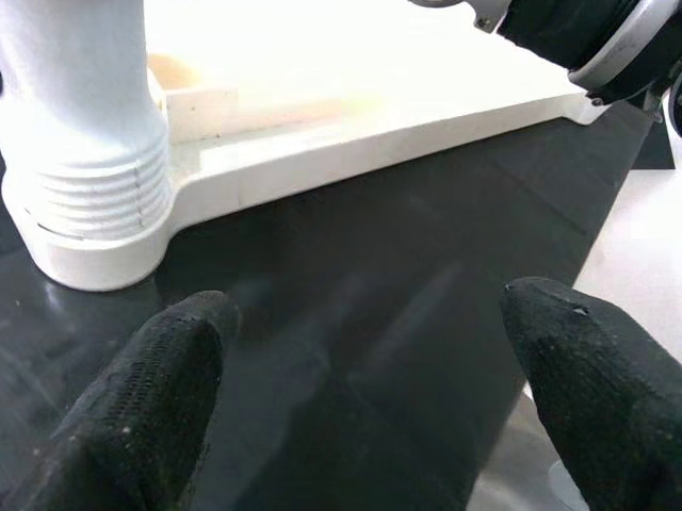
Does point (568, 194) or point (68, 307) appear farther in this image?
point (568, 194)

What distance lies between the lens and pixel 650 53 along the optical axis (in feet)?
0.57

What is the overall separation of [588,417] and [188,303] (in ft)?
0.24

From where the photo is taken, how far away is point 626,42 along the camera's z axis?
0.17 meters

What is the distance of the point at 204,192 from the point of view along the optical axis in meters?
0.17

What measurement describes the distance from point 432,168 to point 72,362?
219 mm

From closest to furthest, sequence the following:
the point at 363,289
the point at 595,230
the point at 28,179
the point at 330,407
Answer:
the point at 28,179 < the point at 330,407 < the point at 363,289 < the point at 595,230

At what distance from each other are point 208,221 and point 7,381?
0.294ft

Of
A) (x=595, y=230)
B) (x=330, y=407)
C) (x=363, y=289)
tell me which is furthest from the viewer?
(x=595, y=230)

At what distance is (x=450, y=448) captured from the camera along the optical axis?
17.2cm

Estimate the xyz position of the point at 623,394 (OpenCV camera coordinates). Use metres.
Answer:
(0.041, 0.020, 0.063)

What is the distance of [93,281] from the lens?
0.490ft

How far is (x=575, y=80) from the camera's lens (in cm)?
19.2

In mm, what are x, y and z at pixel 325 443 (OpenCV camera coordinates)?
(-8, 67, 154)

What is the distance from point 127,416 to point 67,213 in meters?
0.10

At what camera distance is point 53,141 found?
0.391ft

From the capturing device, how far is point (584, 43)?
0.577ft

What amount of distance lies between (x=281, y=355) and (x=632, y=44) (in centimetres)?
18.5

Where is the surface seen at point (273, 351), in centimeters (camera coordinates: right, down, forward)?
(-2.8, 3.7, 16.6)

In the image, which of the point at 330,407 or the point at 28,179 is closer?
the point at 28,179

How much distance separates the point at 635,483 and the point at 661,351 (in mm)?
20

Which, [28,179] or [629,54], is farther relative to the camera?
[629,54]

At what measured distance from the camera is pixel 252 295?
176mm
